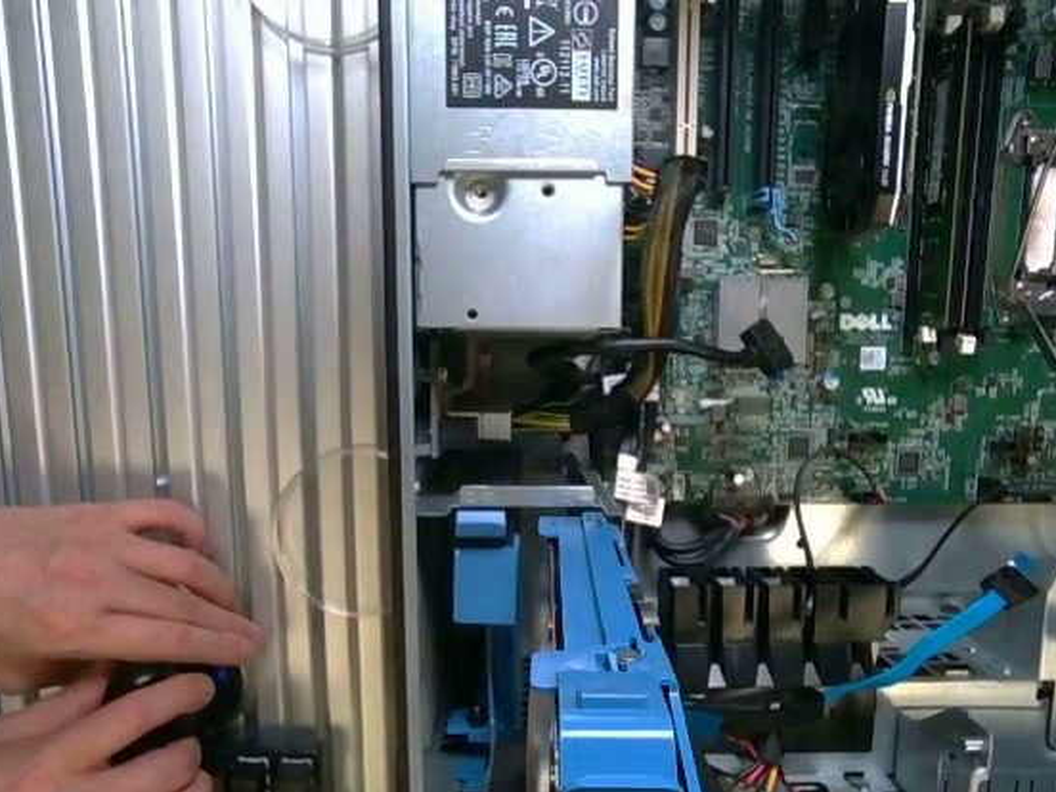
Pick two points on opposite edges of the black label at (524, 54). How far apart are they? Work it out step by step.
True size ≈ 4.9 cm
Opposite edges: (448, 54), (616, 54)
Apparent size = 616 − 448 = 168 px
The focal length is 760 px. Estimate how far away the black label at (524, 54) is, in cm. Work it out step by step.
Distance from the camera = focal length × true size / apparent size = 760 × 4.9 / 168 = 22.2 cm
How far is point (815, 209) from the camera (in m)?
0.371
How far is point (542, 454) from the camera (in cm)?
32.2
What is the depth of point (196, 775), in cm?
37.5
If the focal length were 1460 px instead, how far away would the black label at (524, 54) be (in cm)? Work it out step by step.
Distance from the camera = focal length × true size / apparent size = 1460 × 4.9 / 168 = 42.6 cm
